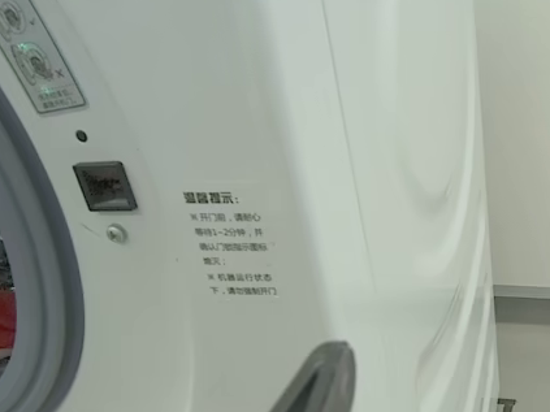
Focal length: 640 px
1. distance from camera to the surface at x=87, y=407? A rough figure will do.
0.36 meters
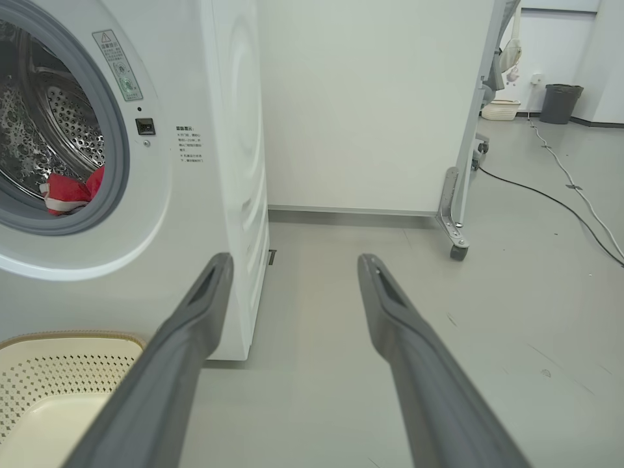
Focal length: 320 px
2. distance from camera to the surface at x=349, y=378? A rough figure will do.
0.59 meters
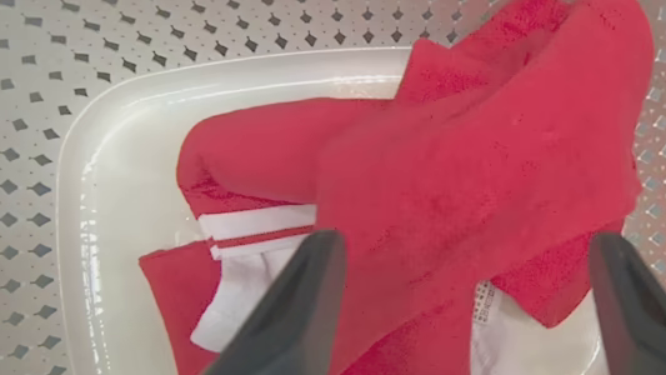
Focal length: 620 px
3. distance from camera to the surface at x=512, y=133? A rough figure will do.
0.16 meters
